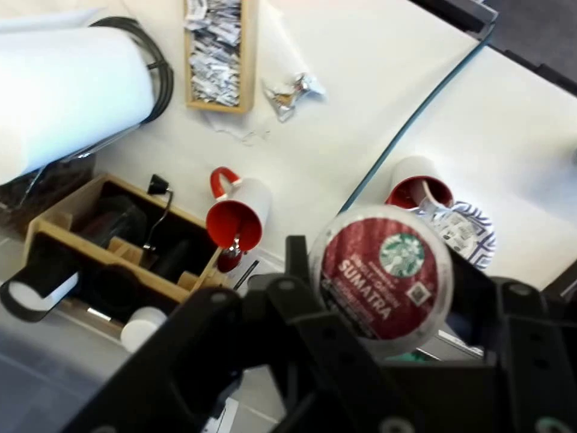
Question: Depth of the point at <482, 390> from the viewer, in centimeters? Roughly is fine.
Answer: 9 cm

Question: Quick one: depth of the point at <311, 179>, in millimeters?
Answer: 736 mm

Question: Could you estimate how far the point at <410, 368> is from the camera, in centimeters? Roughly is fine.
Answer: 10 cm

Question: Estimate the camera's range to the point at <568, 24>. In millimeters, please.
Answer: 1334 mm

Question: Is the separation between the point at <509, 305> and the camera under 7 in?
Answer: Yes

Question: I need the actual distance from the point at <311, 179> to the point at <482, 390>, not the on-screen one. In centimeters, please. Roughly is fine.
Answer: 65 cm

